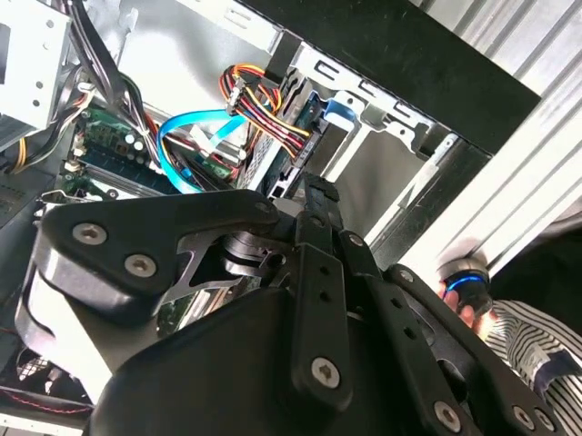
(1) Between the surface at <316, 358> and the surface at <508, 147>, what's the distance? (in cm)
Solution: I get 41.2 cm.
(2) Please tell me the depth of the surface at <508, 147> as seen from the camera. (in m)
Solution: Roughly 0.389 m.
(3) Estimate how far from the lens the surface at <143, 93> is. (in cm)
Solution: I'd estimate 33.7 cm.
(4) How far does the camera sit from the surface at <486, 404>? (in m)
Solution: Somewhere near 0.085 m.
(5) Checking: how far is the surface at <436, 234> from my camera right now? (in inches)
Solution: That's 17.7 in.
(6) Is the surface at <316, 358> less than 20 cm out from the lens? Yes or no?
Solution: Yes
